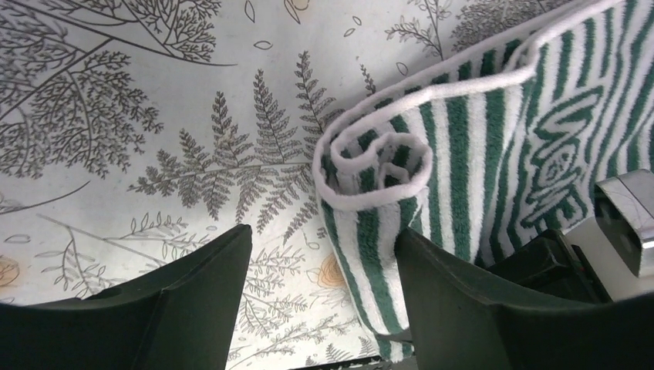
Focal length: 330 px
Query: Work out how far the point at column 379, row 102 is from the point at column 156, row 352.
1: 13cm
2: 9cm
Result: 1: 13cm
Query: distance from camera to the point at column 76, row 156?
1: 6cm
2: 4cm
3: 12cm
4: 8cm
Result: 3: 12cm
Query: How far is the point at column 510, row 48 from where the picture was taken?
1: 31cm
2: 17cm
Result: 2: 17cm
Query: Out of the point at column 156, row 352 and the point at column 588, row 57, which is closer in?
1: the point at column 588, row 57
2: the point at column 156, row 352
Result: 2: the point at column 156, row 352
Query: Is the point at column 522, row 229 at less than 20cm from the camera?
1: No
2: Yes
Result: 1: No
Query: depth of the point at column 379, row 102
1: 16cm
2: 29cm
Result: 1: 16cm
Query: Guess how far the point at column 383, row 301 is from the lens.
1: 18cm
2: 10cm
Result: 1: 18cm
